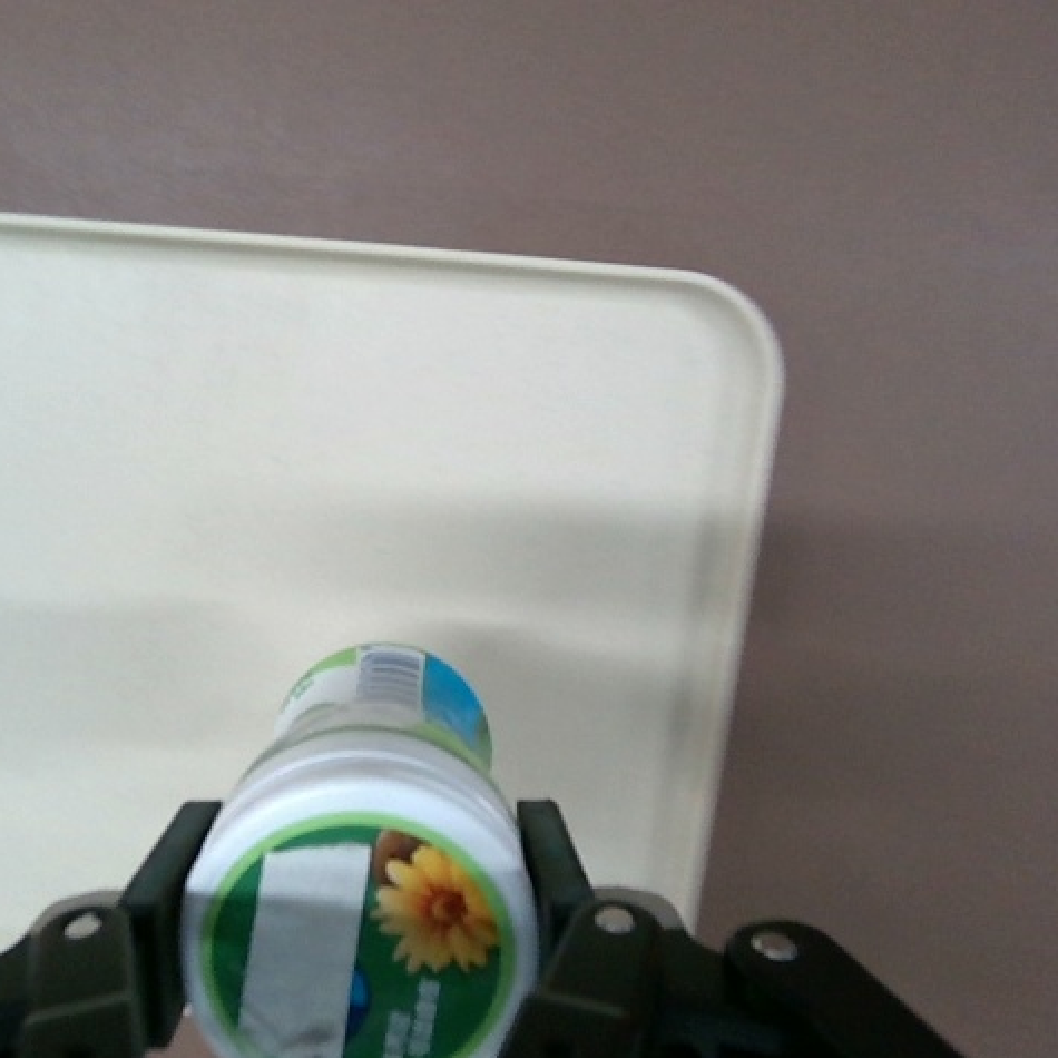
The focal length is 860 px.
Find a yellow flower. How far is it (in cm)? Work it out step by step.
Position in the image: (433, 907)
Endpoints: (406, 863), (456, 962)
Size in pixels = √((456 − 406)² + (962 − 863)²) = 111 px
True size ≈ 1.6 cm
Depth = focal length × true size ÷ size in pixels = 860 × 1.6 ÷ 111 = 12.4 cm
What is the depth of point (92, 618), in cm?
28.9
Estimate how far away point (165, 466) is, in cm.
27.9
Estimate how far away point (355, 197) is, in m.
0.263
